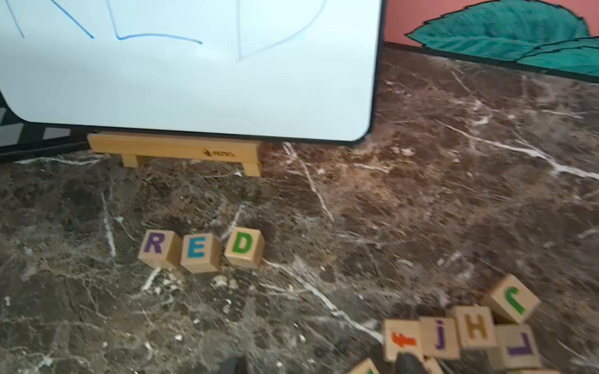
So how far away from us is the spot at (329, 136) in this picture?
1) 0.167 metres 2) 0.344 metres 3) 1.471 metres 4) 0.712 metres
2)
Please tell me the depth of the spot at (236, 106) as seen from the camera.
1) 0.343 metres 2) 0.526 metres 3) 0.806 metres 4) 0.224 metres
1)
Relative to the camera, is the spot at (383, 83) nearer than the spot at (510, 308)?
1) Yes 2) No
2)
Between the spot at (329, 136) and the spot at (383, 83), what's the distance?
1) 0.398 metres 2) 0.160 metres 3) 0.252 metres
2)
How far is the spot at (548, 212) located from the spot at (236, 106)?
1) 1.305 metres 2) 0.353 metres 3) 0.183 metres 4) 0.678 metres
2)
